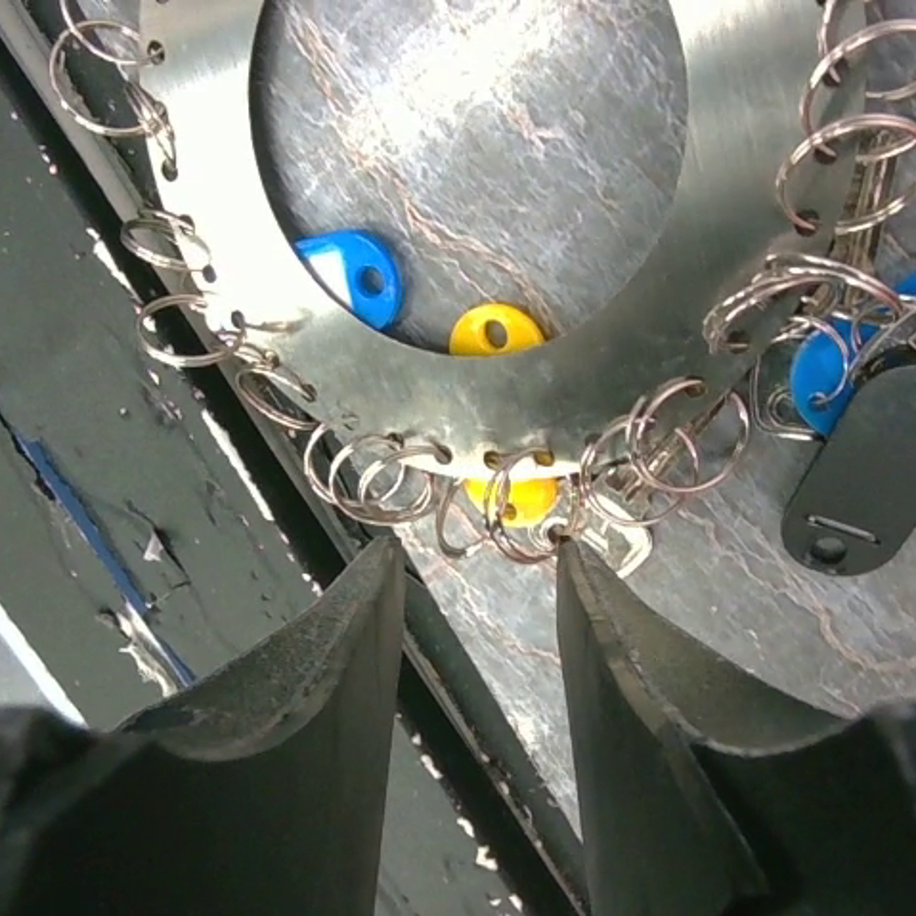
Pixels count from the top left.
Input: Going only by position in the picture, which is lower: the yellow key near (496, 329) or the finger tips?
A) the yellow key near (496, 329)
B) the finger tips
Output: B) the finger tips
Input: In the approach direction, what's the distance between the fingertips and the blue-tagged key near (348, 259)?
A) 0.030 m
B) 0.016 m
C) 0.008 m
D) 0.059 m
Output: D) 0.059 m
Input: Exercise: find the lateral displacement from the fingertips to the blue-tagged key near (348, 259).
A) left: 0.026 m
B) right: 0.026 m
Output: A) left: 0.026 m
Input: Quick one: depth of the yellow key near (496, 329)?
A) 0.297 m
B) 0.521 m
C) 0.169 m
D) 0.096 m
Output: C) 0.169 m
